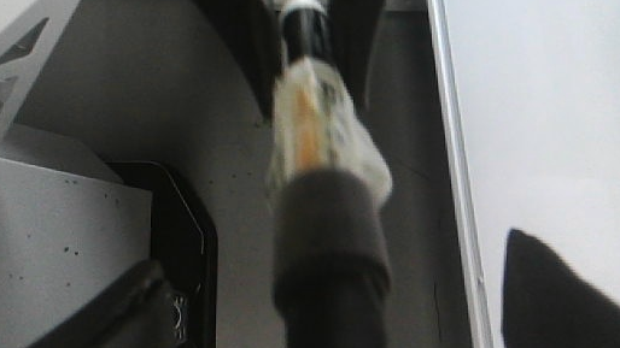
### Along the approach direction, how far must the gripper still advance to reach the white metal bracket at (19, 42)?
34.1cm

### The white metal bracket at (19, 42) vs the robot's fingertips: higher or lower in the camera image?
higher

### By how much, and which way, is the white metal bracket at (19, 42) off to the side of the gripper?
23.6cm left

